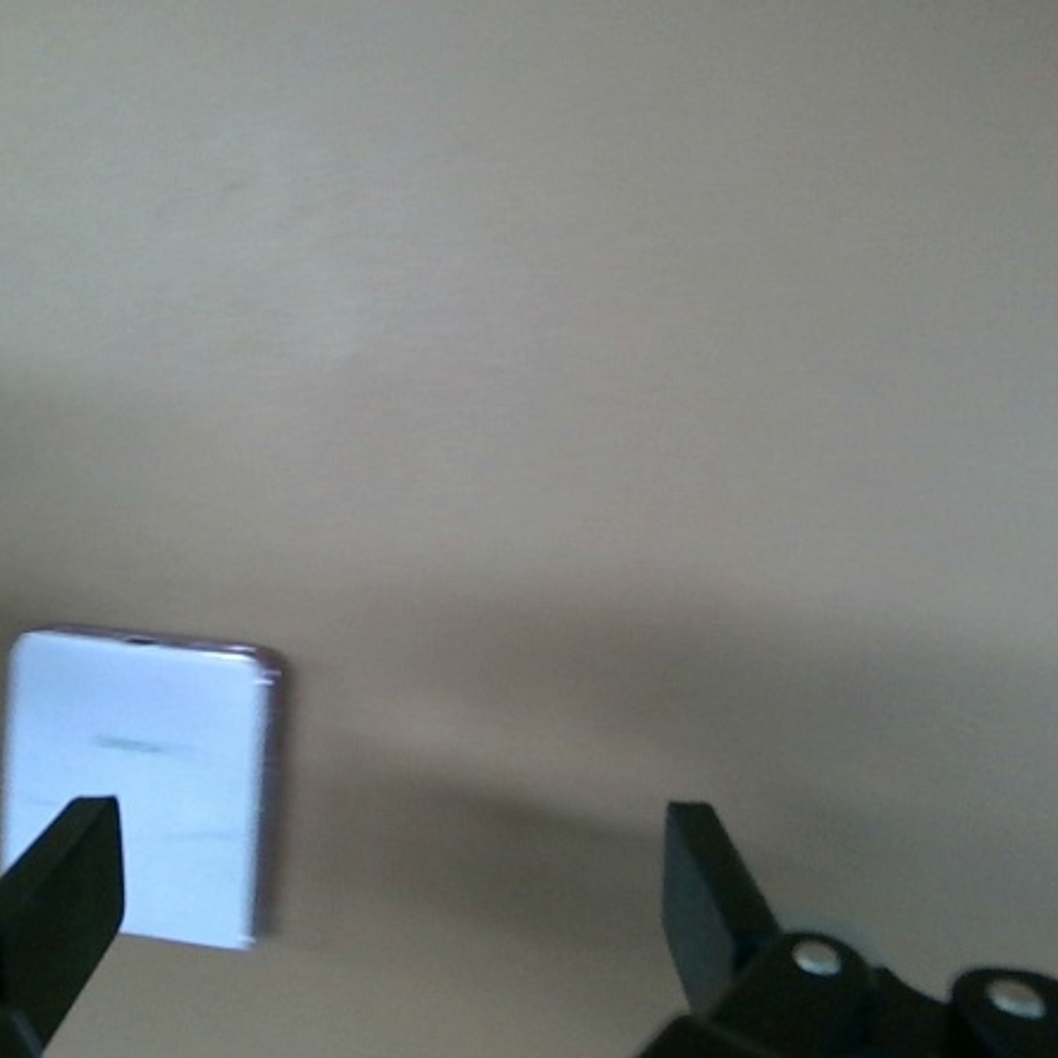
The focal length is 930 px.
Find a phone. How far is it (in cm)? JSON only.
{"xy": [154, 722], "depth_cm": 25.5}
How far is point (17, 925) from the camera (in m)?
0.114
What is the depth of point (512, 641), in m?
0.264
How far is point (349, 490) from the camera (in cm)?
26.5
